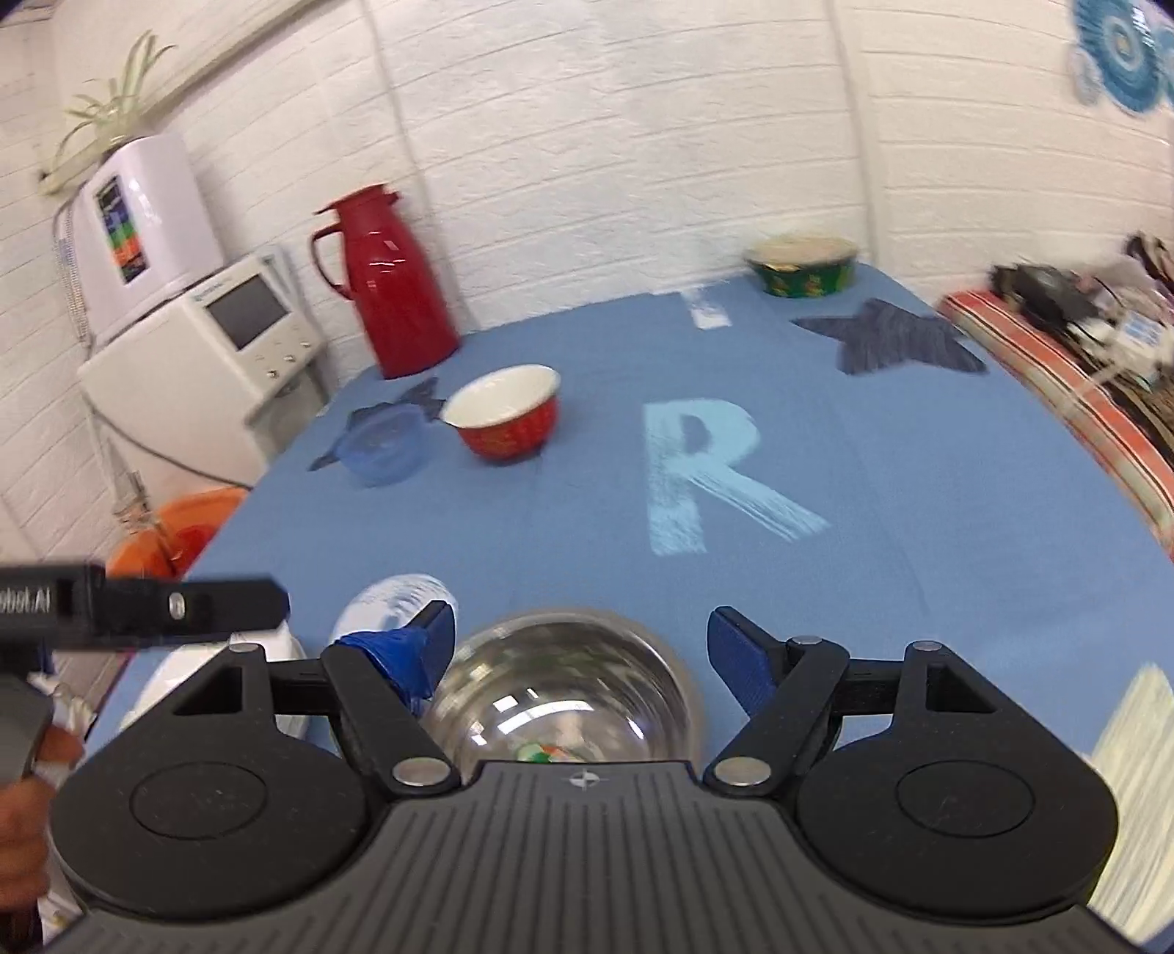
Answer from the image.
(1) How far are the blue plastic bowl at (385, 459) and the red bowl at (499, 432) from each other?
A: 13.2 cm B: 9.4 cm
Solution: A
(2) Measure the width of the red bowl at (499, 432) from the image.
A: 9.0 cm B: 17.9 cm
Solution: A
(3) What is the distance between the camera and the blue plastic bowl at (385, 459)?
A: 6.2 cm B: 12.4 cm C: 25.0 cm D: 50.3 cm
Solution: D
